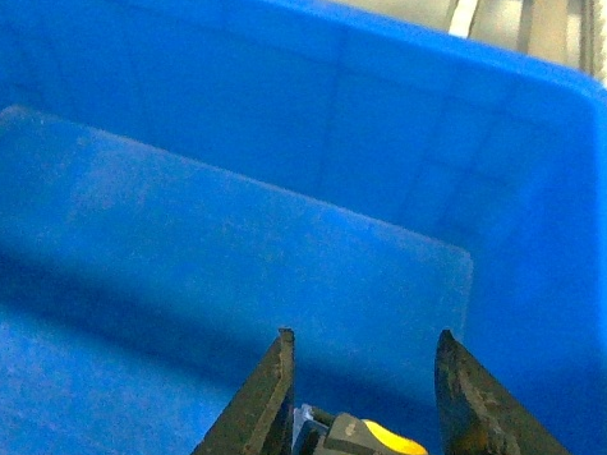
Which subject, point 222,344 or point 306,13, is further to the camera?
point 222,344

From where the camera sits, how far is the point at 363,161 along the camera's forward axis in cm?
33.8

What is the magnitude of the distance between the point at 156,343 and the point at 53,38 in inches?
8.35

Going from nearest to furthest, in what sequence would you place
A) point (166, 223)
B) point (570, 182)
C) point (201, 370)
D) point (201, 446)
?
point (201, 446) → point (570, 182) → point (201, 370) → point (166, 223)

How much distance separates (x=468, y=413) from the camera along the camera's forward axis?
7.9 cm

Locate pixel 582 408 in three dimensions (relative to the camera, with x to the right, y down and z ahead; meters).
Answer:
(0.097, 0.063, 0.175)

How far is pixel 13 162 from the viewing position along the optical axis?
39.6cm

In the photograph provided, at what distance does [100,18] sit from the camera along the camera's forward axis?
1.033 feet

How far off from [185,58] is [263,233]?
0.428 ft

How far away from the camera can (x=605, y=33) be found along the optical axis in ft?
2.02

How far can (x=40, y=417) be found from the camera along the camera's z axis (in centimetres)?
29.9

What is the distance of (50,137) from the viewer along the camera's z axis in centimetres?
40.9

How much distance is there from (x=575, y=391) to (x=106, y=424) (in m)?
0.25

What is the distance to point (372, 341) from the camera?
1.109ft

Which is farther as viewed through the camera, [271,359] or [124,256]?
[124,256]

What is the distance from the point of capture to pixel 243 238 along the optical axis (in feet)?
1.23

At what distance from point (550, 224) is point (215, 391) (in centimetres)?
21.5

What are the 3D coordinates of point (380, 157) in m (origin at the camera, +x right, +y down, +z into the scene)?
(0.049, -0.044, 0.330)

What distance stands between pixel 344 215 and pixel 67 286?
199 millimetres

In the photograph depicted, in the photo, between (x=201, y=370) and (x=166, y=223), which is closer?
(x=201, y=370)

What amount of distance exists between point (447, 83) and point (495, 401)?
0.733ft

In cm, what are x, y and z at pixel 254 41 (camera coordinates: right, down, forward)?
(-2.7, -10.4, 29.0)

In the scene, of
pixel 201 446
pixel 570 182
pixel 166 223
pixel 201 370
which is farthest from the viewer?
pixel 166 223
